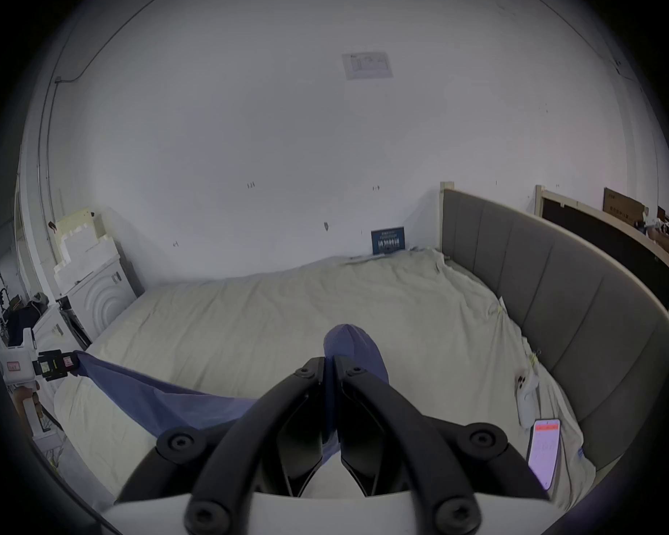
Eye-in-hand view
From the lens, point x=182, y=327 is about 27.2 inches away.
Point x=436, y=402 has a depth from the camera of 13.2 inches.
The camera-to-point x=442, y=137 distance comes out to 31.6 inches.
